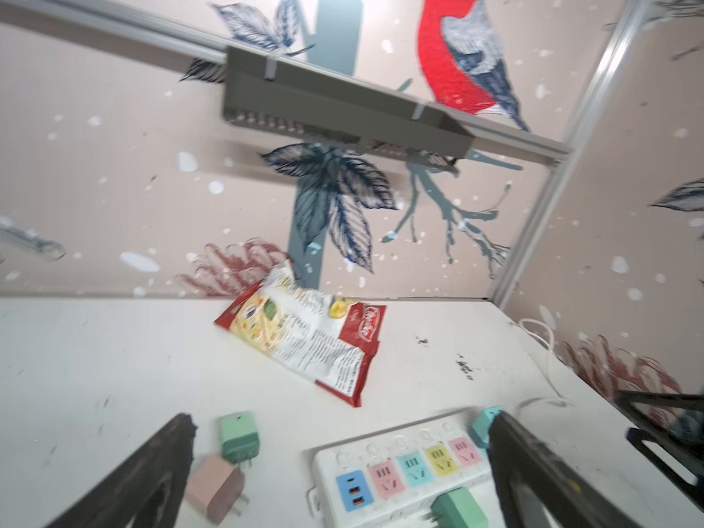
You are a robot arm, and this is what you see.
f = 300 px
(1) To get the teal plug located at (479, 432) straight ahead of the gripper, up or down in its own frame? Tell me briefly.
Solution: Move down.
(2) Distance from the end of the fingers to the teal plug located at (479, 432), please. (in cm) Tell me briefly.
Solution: The teal plug located at (479, 432) is 40.5 centimeters away.
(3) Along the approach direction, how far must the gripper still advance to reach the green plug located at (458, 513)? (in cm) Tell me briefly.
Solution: About 11.6 centimeters.
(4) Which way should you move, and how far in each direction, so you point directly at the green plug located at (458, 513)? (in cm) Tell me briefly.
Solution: Shift it 13.5 centimeters right and 30.3 centimeters down.
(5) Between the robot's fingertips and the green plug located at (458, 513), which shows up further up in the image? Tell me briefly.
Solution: In the image, the robot's fingertips appear further up.
